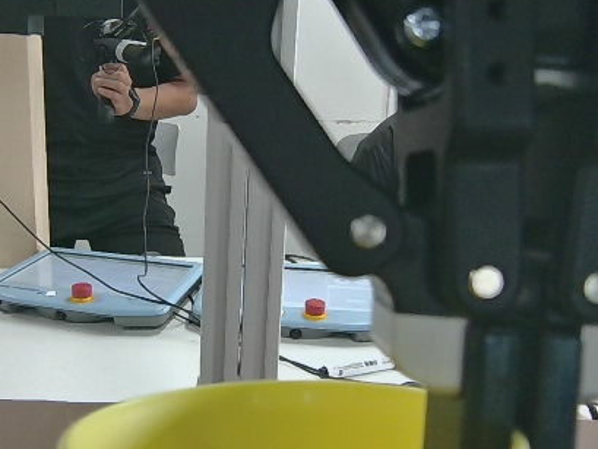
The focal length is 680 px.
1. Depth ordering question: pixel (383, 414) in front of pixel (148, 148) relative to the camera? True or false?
true
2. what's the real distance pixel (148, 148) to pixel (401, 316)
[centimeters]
about 140.3 centimeters
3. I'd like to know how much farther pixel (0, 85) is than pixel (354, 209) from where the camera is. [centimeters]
about 93.0 centimeters
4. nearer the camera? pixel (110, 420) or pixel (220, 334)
pixel (110, 420)
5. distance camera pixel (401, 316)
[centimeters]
about 12.4 centimeters
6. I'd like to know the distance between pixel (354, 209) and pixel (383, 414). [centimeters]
about 5.8 centimeters
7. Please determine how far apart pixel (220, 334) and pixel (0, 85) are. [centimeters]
about 73.7 centimeters
